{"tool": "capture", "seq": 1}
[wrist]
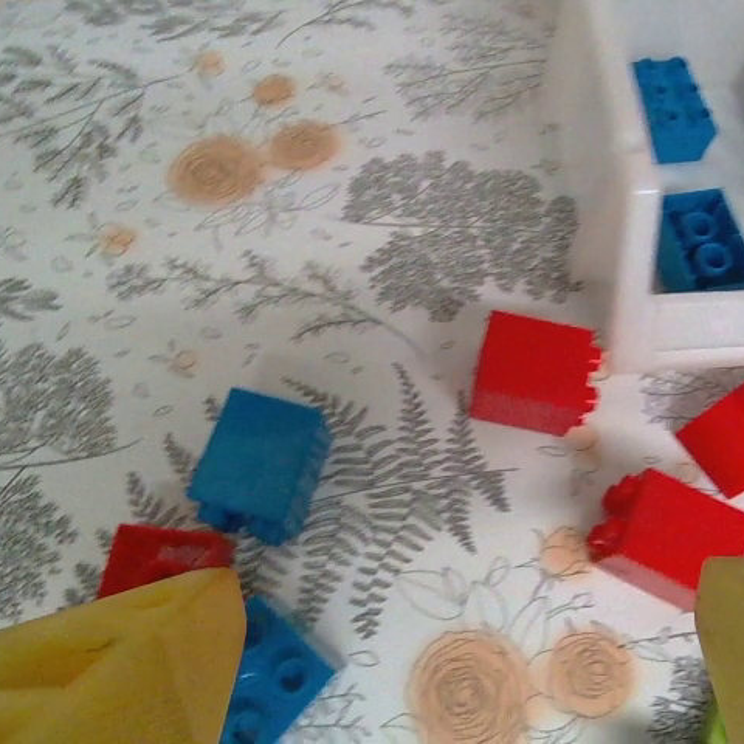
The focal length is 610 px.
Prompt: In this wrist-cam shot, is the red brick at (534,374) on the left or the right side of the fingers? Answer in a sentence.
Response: I'd say right.

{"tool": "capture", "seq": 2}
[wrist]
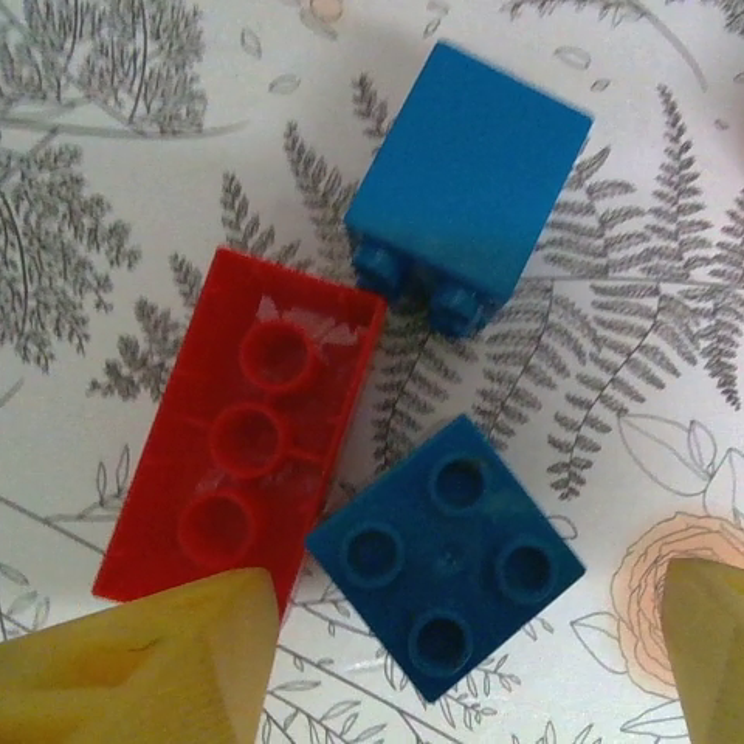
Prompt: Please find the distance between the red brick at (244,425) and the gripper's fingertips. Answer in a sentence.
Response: That's about 2.0 in.

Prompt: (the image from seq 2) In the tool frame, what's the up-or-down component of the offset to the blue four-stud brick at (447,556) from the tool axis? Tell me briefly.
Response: Should be 0.3 in up.

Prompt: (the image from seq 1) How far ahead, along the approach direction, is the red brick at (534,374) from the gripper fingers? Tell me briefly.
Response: Around 4.7 in to go.

